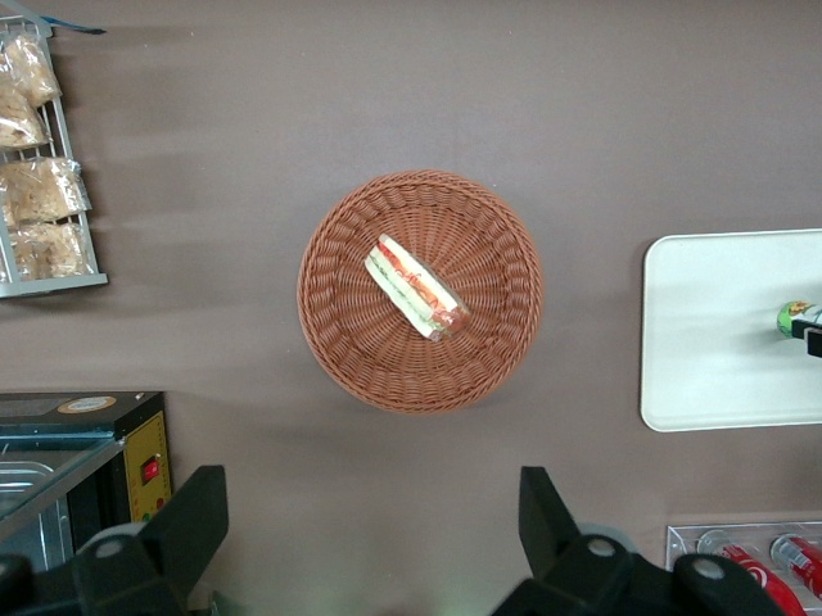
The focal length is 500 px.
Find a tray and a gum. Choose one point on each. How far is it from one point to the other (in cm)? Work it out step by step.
Tray: at (719, 334), depth ≈ 63.6 cm
Gum: at (796, 315), depth ≈ 63.9 cm
Offset in the image plane ≈ 10.4 cm
Depth offset = 63.9 - 63.6 = 0.3 cm
Total distance = sqrt(offset in the image plane^2 + depth offset^2) = sqrt(10.4^2 + 0.3^2) = 10.4 cm
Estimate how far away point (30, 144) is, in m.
0.536
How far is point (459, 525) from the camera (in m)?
0.672
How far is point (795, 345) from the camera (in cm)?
67.3
